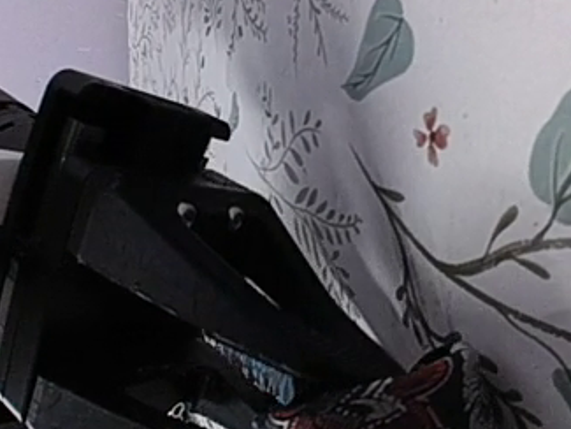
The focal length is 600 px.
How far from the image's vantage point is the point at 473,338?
105 millimetres

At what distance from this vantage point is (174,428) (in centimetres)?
13.2

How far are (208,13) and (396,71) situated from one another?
183mm

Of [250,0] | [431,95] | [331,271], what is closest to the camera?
[431,95]

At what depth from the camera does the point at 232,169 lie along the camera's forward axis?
10.12 inches

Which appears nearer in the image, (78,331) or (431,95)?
(431,95)

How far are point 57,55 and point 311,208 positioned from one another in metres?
0.69

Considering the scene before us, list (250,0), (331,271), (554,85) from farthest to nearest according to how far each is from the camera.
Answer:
1. (250,0)
2. (331,271)
3. (554,85)

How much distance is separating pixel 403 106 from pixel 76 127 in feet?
0.25

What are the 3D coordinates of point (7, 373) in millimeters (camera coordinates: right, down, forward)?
(-73, 41, 141)

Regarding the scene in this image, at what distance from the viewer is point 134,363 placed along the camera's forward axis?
0.463 feet

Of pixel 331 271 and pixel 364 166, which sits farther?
pixel 331 271

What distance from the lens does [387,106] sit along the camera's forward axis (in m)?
0.12

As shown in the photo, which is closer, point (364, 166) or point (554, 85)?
point (554, 85)

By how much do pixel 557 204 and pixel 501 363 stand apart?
32 mm

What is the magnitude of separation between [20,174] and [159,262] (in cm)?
4.8

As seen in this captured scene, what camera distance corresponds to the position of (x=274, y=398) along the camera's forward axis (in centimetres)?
12.4

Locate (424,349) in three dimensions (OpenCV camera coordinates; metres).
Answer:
(0.029, 0.029, 0.122)

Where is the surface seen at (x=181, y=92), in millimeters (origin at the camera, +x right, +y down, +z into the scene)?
(-66, -75, 365)

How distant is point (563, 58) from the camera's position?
0.243ft

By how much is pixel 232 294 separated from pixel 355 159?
48 millimetres

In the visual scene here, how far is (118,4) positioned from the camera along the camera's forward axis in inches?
29.65

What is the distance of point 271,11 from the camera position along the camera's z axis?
18.9 centimetres
